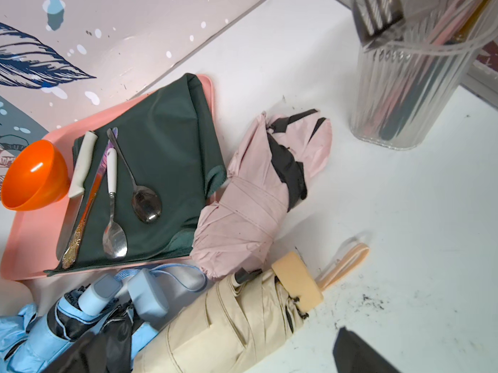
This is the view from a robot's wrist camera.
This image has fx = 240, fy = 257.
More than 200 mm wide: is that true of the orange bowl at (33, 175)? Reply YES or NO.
NO
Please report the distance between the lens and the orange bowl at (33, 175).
~40.0 cm
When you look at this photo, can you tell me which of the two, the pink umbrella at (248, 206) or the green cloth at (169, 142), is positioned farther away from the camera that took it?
the green cloth
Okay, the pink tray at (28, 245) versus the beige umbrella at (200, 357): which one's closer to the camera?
the beige umbrella
